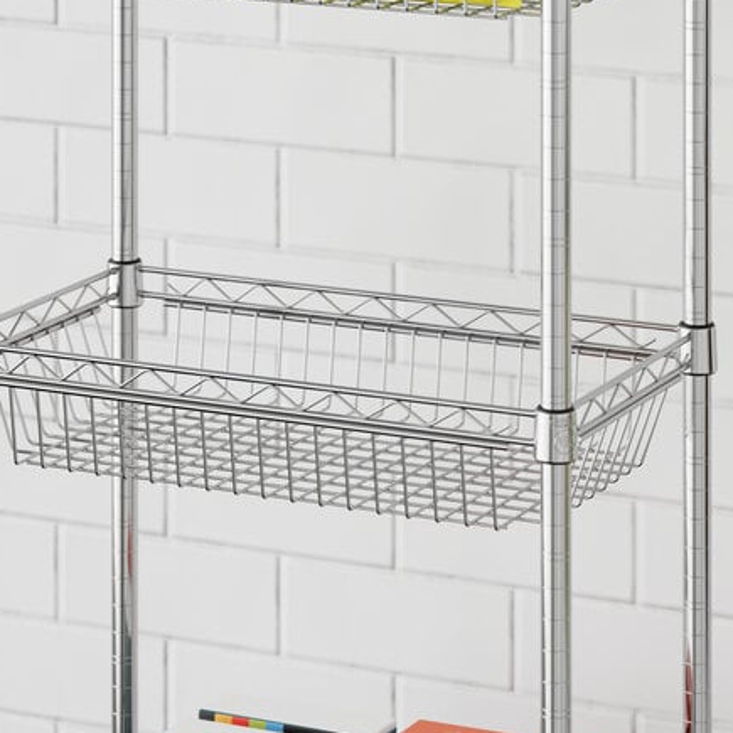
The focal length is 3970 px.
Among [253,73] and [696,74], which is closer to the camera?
[696,74]

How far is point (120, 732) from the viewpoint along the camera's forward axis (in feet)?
15.0

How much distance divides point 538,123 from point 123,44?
464 mm

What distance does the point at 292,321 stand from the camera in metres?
4.51

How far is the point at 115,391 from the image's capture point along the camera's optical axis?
12.2 ft

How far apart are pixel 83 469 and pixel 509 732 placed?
830 mm

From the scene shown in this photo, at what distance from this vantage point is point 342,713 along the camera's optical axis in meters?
4.22

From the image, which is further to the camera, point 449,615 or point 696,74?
point 449,615

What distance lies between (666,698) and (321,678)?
0.50 m

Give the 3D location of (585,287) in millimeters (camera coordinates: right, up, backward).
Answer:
(238, 86, -4313)

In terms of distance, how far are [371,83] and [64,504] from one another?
2.50 feet

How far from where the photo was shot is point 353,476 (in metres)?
3.72

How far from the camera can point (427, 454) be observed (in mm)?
4028

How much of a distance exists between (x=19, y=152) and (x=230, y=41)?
38 cm

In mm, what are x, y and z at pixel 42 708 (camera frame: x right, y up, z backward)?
(-409, -432, -5005)

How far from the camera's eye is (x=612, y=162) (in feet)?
14.0

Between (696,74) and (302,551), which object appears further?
(302,551)

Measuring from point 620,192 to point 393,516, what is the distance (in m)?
0.51

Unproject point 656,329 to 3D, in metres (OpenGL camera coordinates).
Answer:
(0.29, 0.04, -3.92)

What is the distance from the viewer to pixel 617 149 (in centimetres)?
425

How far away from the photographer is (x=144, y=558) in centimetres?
481
